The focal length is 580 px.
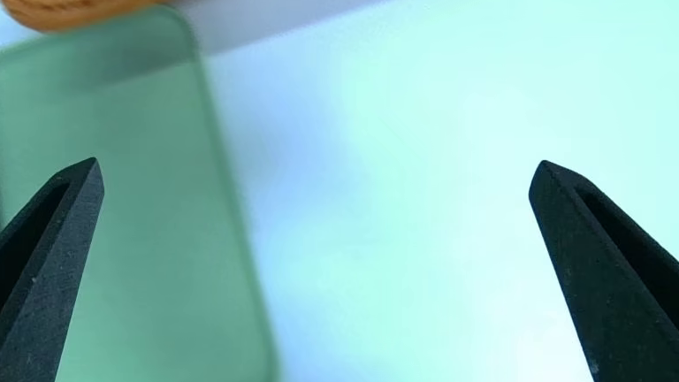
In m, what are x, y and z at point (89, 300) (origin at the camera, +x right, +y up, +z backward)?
(-0.163, -0.072, -0.356)

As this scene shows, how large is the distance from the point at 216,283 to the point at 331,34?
6.78 inches

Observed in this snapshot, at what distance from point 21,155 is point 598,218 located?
14.39 inches

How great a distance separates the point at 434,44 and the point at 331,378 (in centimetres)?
21.2

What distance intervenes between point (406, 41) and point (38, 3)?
21.1cm

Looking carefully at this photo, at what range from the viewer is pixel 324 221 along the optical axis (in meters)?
0.35

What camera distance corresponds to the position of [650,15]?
0.36m

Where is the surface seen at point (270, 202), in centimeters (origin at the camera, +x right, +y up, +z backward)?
(-4.4, -0.7, -35.8)

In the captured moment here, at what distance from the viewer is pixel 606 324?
0.317 ft

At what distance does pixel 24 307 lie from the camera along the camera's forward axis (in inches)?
2.97

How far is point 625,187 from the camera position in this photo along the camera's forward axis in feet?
1.15

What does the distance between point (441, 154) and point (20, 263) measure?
29.3 centimetres

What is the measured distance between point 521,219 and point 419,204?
0.192 ft

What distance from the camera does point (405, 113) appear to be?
1.174ft

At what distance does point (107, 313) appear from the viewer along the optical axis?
35.5 centimetres

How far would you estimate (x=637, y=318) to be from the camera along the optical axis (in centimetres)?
8.8

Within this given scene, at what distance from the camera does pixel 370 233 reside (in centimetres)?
35.4

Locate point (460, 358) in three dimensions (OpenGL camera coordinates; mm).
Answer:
(70, -99, -347)
